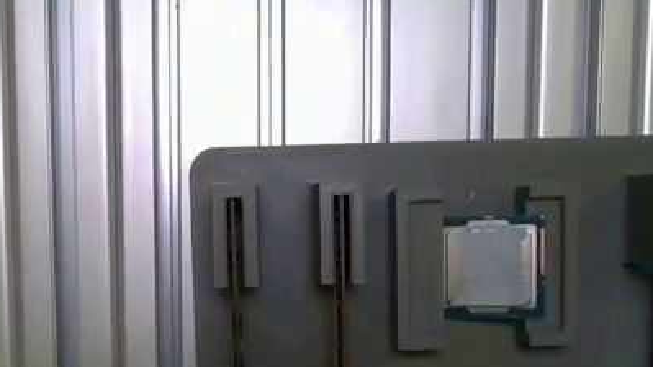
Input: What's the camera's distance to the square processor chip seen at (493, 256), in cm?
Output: Roughly 22.8 centimeters from the viewpoint.
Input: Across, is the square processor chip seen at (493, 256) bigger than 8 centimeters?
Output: No.
